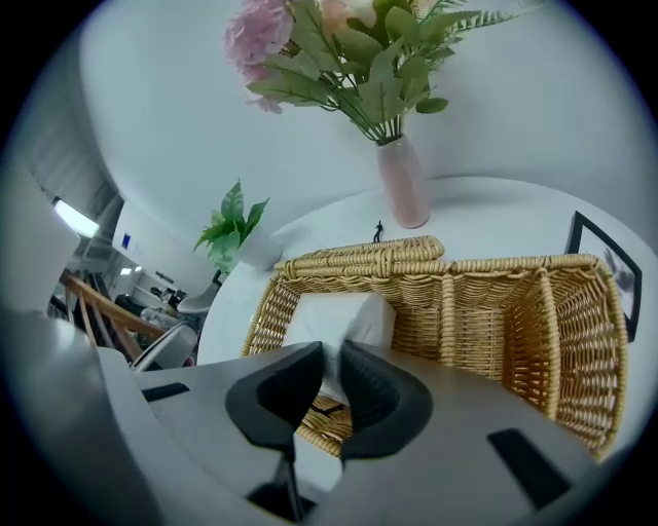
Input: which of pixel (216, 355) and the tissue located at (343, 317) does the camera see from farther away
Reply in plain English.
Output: Given pixel (216, 355) and the tissue located at (343, 317), the farther one from the lens is pixel (216, 355).
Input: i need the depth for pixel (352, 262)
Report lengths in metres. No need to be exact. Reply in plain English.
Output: From where the picture was taken, pixel (352, 262) is about 0.13m away.
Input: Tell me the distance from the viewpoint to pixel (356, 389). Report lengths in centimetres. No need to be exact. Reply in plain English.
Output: Along the camera's viewing axis, pixel (356, 389) is 8cm out.
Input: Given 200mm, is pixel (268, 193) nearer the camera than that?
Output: no
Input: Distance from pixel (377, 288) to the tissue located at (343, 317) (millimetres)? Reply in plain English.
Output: In the real scene, the tissue located at (343, 317) and pixel (377, 288) are separated by 39mm, point to point.
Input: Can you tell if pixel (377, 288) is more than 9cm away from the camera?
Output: yes
